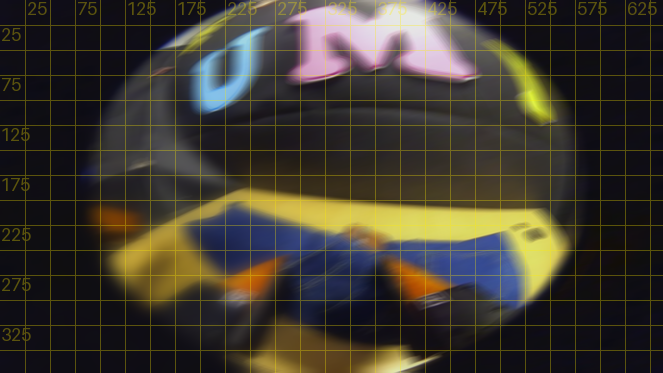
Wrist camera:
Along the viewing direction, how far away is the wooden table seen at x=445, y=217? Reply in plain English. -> That's 32.0 cm.
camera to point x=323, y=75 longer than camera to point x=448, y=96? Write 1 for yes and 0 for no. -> 1
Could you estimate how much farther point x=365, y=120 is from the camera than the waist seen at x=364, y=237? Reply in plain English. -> My estimate is 5.2 cm.
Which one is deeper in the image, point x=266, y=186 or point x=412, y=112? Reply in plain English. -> The farther one is point x=266, y=186.
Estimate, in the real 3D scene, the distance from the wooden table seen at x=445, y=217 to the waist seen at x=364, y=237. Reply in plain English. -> Just about 22.9 cm.
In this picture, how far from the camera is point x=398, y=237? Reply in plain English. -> Maybe 29.5 cm.
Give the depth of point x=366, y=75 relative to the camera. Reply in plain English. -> Approximately 23.6 cm.
